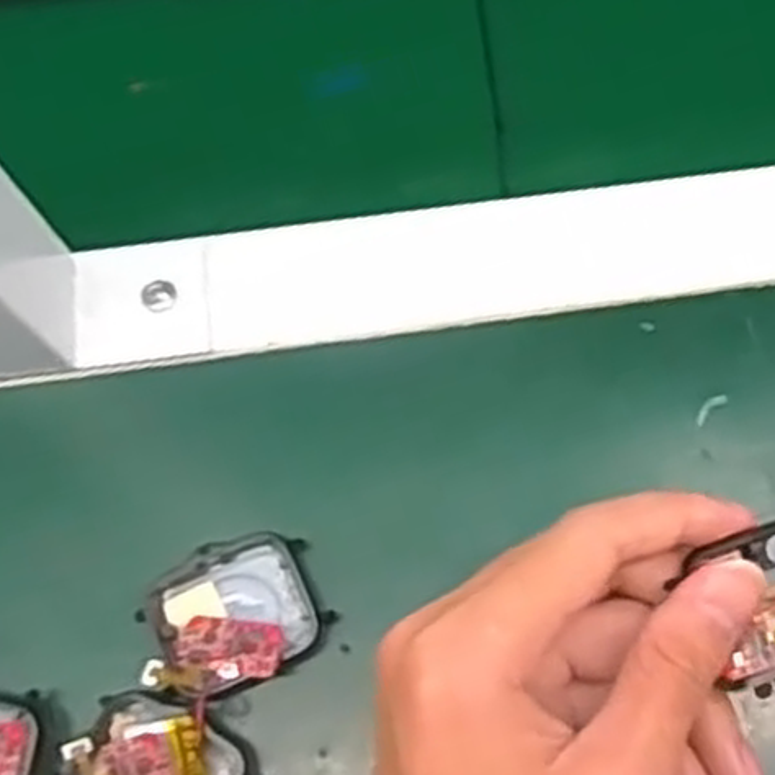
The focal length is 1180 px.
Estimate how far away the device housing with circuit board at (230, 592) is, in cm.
33.1
